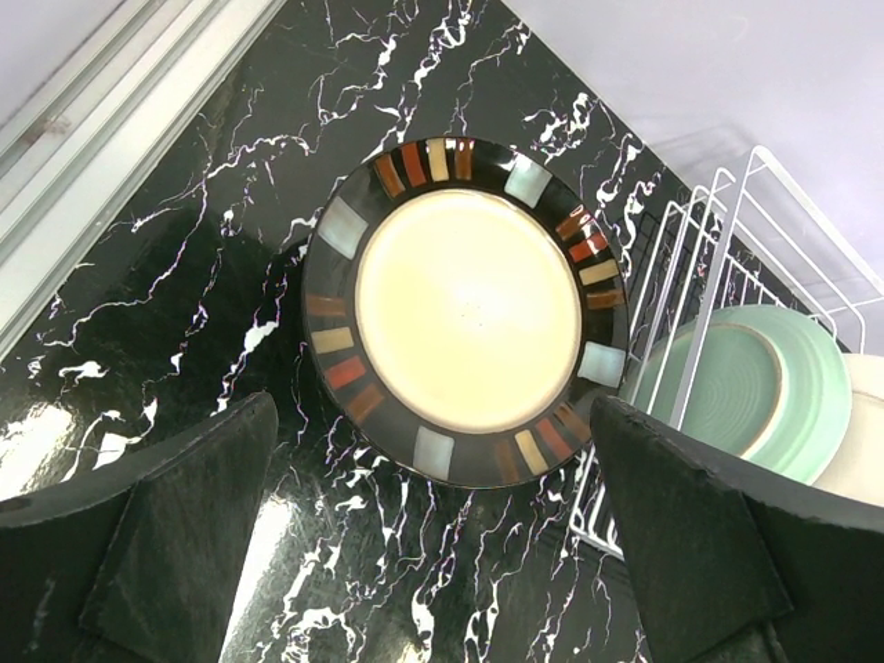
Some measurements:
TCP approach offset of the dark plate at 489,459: 7 centimetres
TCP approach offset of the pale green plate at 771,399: 12 centimetres
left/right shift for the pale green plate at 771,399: Right: 22 centimetres
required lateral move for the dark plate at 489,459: Right
